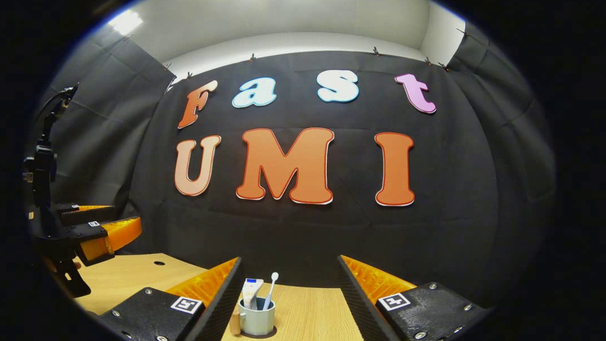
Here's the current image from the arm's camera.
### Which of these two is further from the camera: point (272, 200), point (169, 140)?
Point (169, 140)

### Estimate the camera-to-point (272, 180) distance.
66.3 cm

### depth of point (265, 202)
65.0 cm

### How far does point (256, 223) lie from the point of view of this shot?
63.3 cm

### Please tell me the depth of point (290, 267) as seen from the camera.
57.2 cm

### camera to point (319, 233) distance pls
59.1 cm

